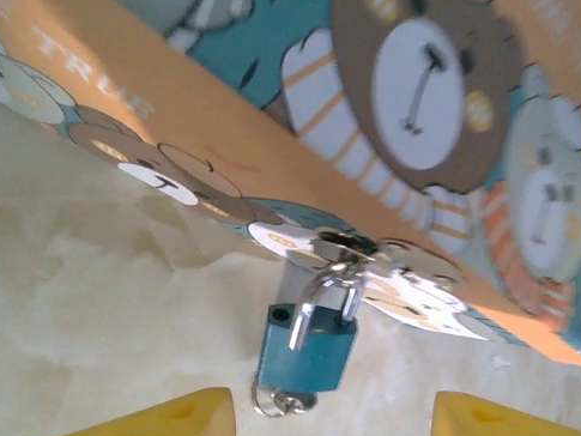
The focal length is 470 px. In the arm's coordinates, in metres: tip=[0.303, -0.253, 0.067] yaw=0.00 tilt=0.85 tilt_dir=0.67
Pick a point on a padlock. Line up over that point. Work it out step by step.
Padlock: pixel (306, 356)
Where the gripper would land: (209, 367)
Offset right in the picture ≈ 0.013 m
Offset up in the picture ≈ 0.006 m
Picture right, in the arm's axes = (cos(yaw), sin(yaw)) = (cos(0.00), sin(0.00)) = (1.000, 0.000)
Picture up, in the arm's axes = (-sin(yaw), cos(yaw)) = (0.000, 1.000)
Move = offset right · picture right + offset up · picture up = 0.013 · (1.000, 0.000) + 0.006 · (0.000, 1.000) = (0.013, 0.006) m
New position = tip + move = (0.303, -0.253) + (0.013, 0.006) = (0.316, -0.247) m
Distance to move = √(0.013² + 0.006²) = 0.014 m
Lined up before moving (within 0.02 m)? 0.014 < 0.02, so yes
